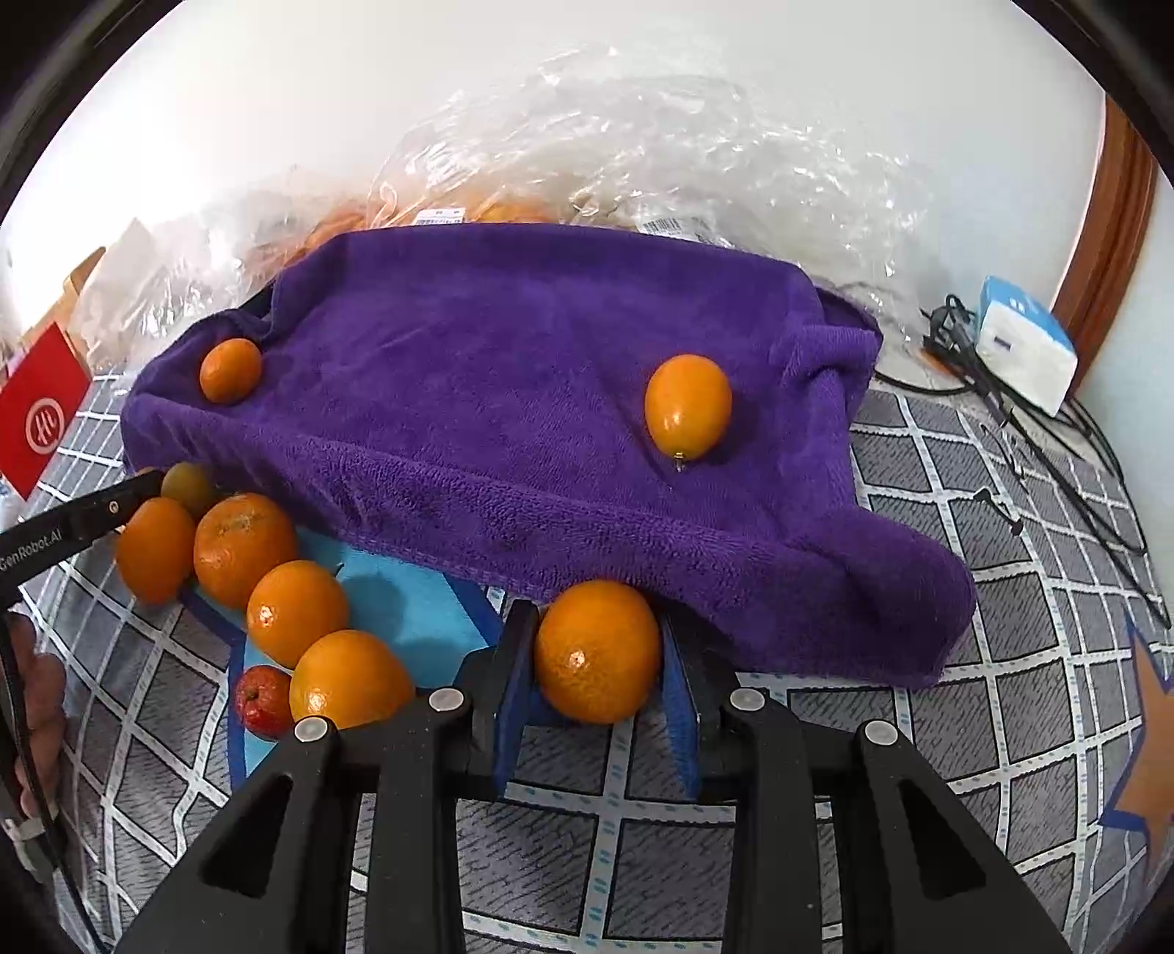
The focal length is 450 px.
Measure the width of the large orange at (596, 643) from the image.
Looks like 2.9 cm.

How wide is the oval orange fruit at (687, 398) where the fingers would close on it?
Something like 3.0 cm.

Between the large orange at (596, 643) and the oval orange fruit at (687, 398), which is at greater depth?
The oval orange fruit is further.

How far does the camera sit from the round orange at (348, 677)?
About 9.0 cm.

